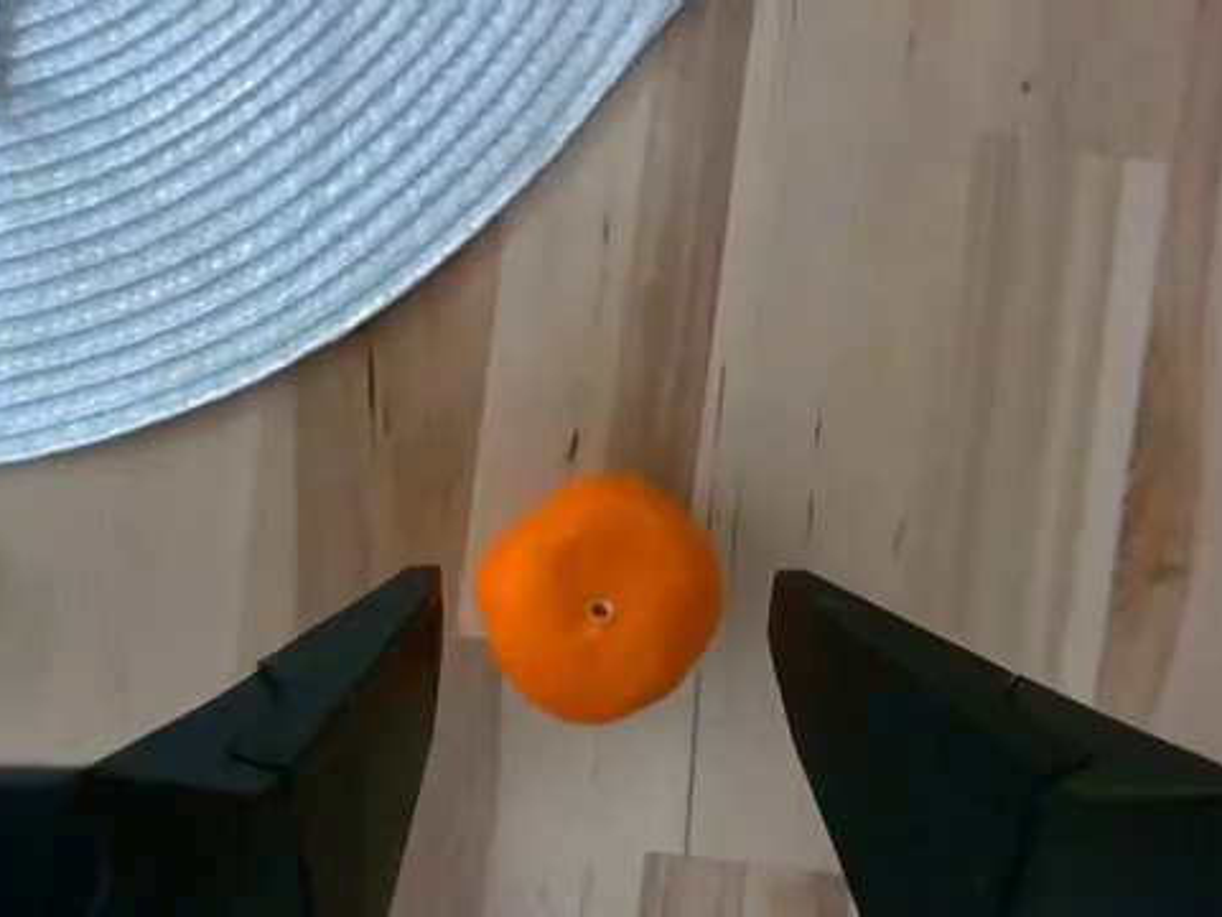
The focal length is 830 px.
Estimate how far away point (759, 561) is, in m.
0.164
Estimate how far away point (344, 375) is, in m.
0.163
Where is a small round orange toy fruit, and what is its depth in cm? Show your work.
Location: (602, 582)
Edge pixels: (515, 686), (686, 515)
Size in the image = sqrt((686 - 515)**2 + (686 - 515)**2) = 242 px
Real size ~ 4.1 cm
Depth = focal length * real size / size in the image = 830 * 4.1 / 242 = 14.1 cm
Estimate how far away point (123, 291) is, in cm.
16.2
